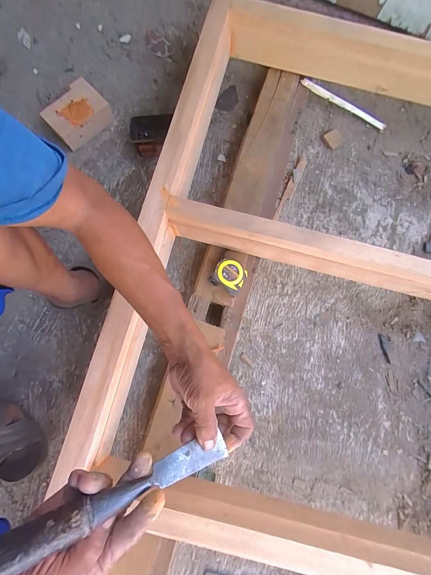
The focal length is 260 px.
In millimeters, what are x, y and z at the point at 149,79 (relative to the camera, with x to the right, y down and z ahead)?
(-177, -556, 727)

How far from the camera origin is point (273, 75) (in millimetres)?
703

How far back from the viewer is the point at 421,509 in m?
0.576

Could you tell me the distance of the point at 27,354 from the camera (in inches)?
24.30

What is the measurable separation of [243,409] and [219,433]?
4.1 centimetres

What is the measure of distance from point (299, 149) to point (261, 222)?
36.9 cm

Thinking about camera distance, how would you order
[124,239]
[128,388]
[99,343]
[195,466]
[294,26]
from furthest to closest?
[294,26] → [128,388] → [99,343] → [124,239] → [195,466]

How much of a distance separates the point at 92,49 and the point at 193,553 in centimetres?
123.2

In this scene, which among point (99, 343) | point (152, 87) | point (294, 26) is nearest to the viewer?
point (99, 343)

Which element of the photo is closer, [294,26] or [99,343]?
[99,343]

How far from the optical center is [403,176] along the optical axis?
0.741 metres

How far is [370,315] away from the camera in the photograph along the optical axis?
2.131 feet

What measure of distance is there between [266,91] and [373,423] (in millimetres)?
880

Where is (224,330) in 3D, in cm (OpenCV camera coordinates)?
(2.1, 9.5, 57.1)

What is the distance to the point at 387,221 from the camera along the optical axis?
27.81 inches

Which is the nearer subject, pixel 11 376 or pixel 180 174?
pixel 180 174

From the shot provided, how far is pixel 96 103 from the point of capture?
0.665 meters

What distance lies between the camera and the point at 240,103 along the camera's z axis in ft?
2.457

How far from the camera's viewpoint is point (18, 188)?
236 millimetres

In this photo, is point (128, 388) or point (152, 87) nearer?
point (128, 388)

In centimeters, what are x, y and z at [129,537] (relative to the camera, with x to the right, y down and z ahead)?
(-8.1, 23.5, 24.2)

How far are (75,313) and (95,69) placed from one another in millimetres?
657

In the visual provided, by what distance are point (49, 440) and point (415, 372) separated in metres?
0.870
